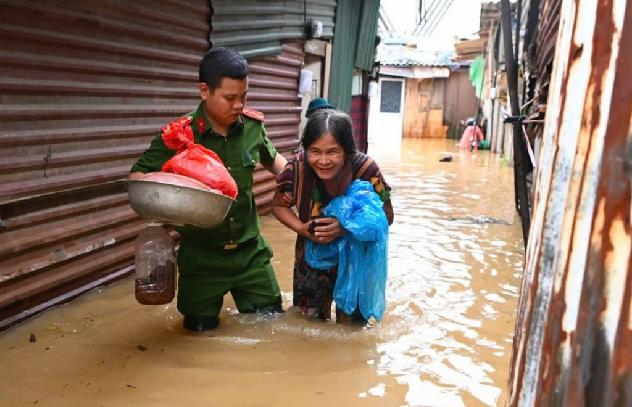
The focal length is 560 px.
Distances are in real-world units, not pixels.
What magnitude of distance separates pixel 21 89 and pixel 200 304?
5.85ft

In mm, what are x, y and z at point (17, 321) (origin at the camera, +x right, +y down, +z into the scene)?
(-1906, 755, 3580)

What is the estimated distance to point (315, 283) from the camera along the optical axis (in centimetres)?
356

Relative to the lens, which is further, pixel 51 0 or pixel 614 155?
pixel 51 0

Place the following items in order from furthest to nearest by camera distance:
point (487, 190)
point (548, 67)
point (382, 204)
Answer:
point (487, 190) > point (548, 67) > point (382, 204)

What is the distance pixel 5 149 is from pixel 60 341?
124cm

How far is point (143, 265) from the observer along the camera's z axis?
351 centimetres

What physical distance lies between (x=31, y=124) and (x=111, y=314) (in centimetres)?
139

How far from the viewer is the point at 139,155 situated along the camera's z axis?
15.9ft

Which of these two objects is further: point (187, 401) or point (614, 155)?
point (187, 401)

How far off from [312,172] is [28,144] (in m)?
1.89

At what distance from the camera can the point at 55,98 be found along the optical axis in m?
3.88

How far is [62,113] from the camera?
392 centimetres

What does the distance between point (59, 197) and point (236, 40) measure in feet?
10.8

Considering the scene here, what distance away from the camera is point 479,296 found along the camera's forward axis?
4.65 metres

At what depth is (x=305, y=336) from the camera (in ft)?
11.5

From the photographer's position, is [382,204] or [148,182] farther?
[382,204]

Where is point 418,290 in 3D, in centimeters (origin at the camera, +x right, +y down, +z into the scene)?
(87, 74, 480)

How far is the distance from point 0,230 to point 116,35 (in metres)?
1.84

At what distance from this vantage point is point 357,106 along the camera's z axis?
12281 millimetres

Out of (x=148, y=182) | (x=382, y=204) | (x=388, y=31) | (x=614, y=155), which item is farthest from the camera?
(x=388, y=31)

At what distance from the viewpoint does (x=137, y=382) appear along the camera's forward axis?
2.88 m

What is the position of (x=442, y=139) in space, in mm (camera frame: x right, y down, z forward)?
(6323, -3184, 27938)
